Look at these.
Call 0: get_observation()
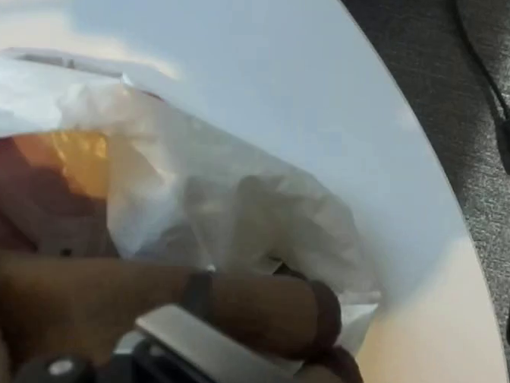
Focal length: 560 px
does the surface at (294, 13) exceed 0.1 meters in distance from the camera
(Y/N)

Y

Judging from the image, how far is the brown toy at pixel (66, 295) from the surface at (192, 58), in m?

0.122 meters

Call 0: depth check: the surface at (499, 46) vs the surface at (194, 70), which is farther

the surface at (499, 46)

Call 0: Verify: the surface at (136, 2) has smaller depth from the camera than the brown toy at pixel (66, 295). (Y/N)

N

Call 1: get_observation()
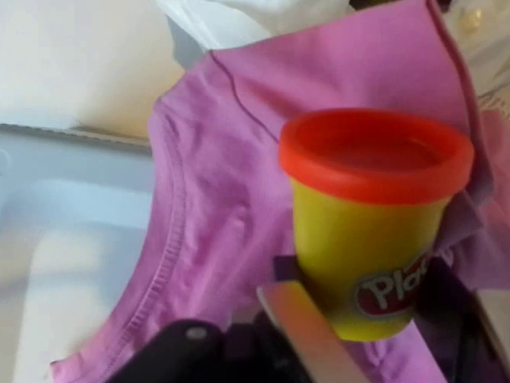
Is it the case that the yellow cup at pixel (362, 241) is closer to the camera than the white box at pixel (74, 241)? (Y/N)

Y

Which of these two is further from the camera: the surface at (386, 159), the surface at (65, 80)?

the surface at (65, 80)

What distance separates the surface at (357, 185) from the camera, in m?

0.131 meters

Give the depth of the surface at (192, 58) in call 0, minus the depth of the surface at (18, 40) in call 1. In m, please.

-0.199 meters

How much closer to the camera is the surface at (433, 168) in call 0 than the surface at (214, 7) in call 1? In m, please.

0.049 meters

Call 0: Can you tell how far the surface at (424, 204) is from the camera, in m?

0.268 meters

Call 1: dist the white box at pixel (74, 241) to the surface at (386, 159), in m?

0.205 meters

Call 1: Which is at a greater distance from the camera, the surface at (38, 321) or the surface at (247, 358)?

the surface at (38, 321)

